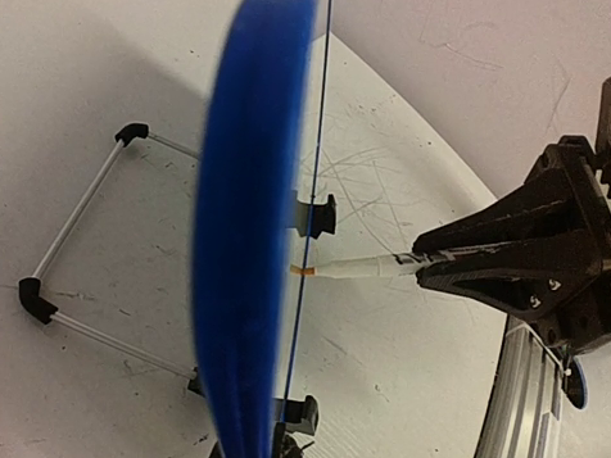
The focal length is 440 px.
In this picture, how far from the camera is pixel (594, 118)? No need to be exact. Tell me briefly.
Close to 57 cm.
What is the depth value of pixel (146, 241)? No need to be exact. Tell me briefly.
25 cm or so.
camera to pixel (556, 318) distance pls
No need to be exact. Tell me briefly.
Somewhere near 20 cm.
